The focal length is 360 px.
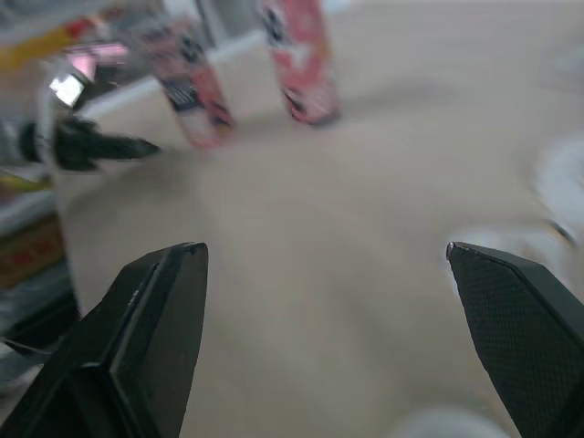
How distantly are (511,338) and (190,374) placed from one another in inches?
2.71

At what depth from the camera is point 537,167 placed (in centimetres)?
26.8

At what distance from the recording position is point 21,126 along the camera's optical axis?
1.287ft

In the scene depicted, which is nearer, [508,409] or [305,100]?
[508,409]

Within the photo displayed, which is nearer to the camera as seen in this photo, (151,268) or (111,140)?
(151,268)

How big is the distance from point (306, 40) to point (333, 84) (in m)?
0.058

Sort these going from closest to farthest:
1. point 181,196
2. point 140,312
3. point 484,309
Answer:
point 140,312
point 484,309
point 181,196

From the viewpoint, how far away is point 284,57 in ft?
1.248

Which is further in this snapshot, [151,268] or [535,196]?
[535,196]

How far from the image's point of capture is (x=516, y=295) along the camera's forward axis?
71mm

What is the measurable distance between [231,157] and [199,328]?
33.9 centimetres

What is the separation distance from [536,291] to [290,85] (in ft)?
1.231

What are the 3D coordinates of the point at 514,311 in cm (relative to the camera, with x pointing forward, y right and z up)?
(7.2, 4.6, -1.9)

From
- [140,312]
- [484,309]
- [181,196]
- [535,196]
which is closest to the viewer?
[140,312]

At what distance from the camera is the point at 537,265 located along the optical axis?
7.5cm

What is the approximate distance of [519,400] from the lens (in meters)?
0.071

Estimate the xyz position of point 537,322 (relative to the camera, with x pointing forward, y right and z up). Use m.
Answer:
(0.066, 0.046, -0.019)

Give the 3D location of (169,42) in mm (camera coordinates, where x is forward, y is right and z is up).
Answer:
(379, -131, 192)

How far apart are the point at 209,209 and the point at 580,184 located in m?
0.298

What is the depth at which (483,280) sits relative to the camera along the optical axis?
0.278 ft

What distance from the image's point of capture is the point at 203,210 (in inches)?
13.62

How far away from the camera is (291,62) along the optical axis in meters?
0.381
